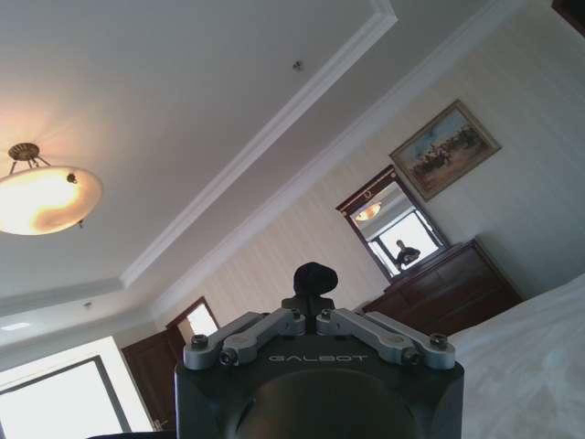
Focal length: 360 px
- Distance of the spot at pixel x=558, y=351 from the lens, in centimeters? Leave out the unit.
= 86.9
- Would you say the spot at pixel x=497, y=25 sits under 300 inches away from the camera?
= Yes
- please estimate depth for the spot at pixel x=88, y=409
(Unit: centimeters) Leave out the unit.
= 462.5
